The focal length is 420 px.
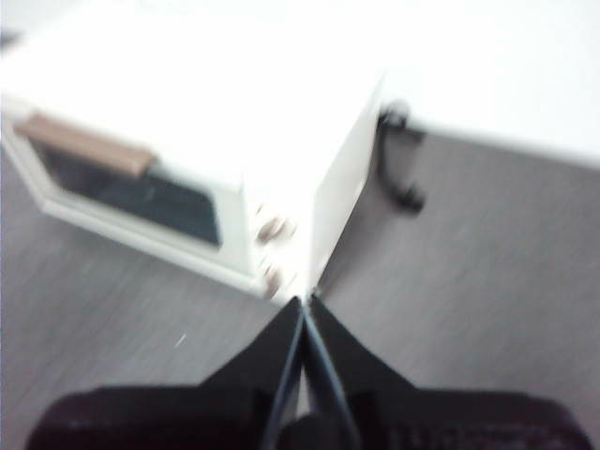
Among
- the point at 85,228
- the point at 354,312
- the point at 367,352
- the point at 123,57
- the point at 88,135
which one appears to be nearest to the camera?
the point at 367,352

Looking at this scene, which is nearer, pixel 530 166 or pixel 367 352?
pixel 367 352

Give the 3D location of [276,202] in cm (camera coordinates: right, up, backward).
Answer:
(-2.6, 1.8, -34.6)

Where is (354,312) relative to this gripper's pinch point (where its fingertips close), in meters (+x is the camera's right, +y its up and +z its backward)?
(0.054, -0.077, -0.351)

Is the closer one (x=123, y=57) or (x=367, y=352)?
(x=367, y=352)

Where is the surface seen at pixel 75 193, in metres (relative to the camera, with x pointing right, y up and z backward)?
(-0.264, 0.034, -0.484)

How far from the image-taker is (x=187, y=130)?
0.355m

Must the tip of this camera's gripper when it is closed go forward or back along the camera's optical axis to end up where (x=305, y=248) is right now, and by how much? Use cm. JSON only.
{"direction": "forward", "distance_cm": 24.7}

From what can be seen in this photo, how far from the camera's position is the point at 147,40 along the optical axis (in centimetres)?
44.6

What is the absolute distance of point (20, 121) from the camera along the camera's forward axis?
40.5cm

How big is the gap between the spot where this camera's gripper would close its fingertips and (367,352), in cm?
4.2

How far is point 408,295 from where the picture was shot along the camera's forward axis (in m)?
0.502

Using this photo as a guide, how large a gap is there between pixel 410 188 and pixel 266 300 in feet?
0.877

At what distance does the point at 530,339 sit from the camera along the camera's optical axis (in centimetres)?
47.1

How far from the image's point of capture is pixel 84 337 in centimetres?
45.1

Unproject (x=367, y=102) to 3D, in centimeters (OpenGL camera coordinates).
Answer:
(5.7, 11.6, -40.4)

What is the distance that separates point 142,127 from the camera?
1.177ft

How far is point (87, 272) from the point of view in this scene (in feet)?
1.653

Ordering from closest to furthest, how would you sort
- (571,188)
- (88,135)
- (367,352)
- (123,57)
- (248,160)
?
(367,352), (248,160), (88,135), (123,57), (571,188)

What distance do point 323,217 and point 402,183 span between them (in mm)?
272

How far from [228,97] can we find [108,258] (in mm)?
267

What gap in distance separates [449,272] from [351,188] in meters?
0.169

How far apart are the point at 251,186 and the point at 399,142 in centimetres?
40.8

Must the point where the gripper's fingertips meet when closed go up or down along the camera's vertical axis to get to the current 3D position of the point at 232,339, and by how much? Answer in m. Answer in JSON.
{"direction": "down", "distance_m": 0.100}

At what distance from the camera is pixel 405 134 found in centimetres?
70.2

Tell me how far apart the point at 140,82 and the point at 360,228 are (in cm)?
31.6
